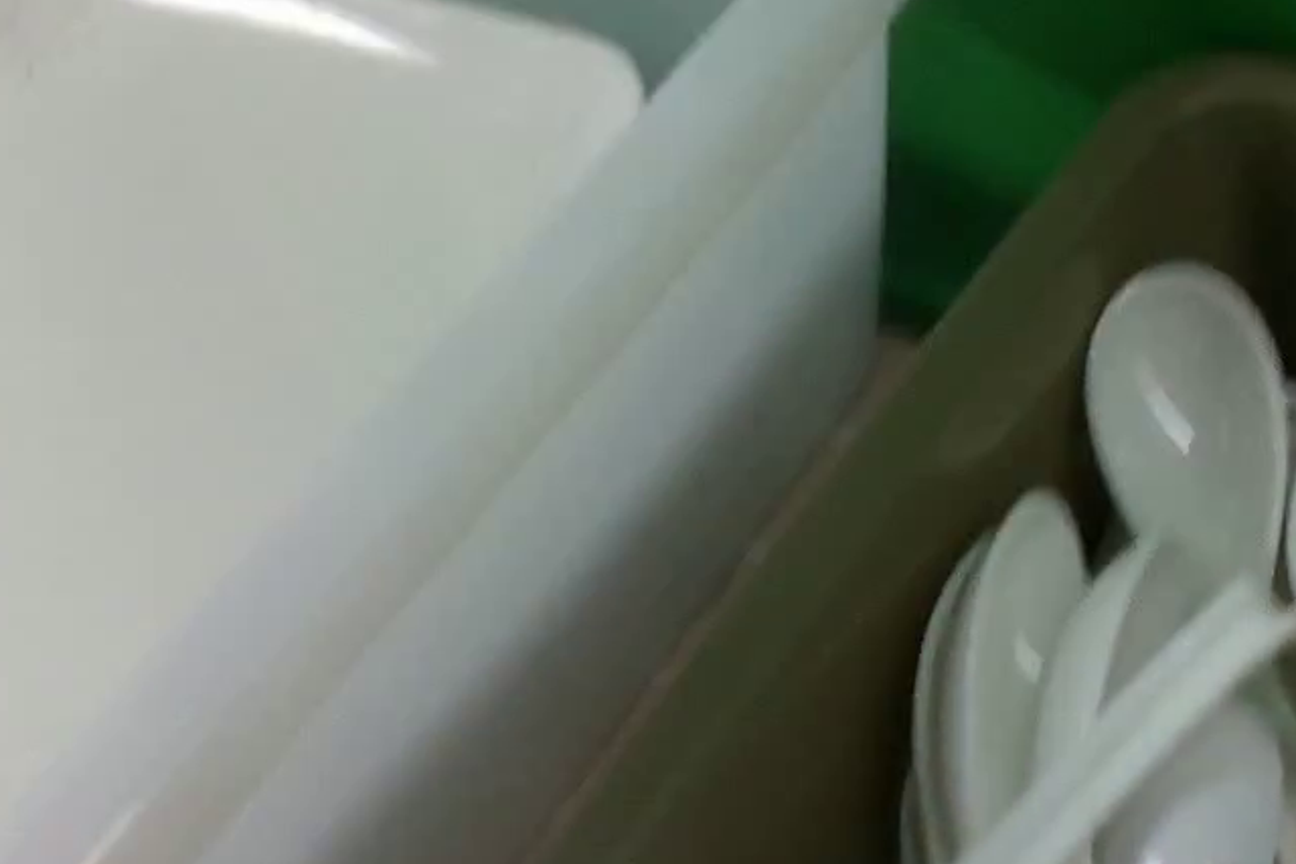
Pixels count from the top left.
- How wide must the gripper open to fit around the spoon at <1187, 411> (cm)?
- 3.5cm
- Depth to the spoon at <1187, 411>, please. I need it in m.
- 0.327m
